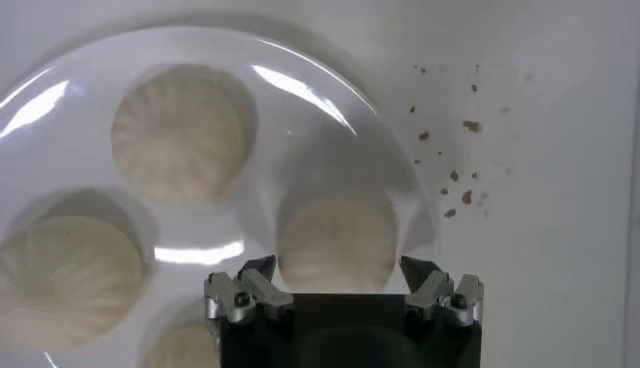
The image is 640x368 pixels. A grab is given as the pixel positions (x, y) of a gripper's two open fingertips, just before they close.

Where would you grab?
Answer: [[106, 145], [253, 133]]

